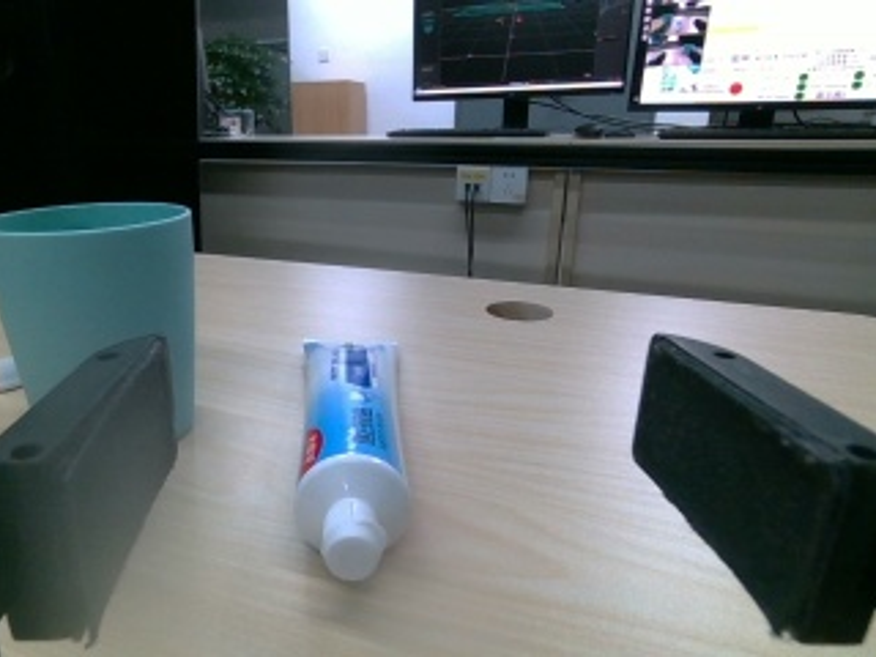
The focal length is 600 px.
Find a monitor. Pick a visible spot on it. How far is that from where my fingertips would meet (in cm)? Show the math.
Where the fingertips would meet: pixel (399, 362), depth: about 11.2 cm
Monitor: pixel (499, 47), depth: about 165.5 cm
Forward = object depth - fingertip depth = 165.5 - 11.2 = 154.3 cm
Right of the fingertips: about 40.3 cm
Down from the fingertips: about -78.8 cm
Distance = sqrt(forward^2 + right^2 + down^2) = sqrt(154.3^2 + 40.3^2 + (-78.8)^2) = 177.9 cm
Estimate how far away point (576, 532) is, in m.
0.206
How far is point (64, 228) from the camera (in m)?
0.280
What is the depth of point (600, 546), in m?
0.199
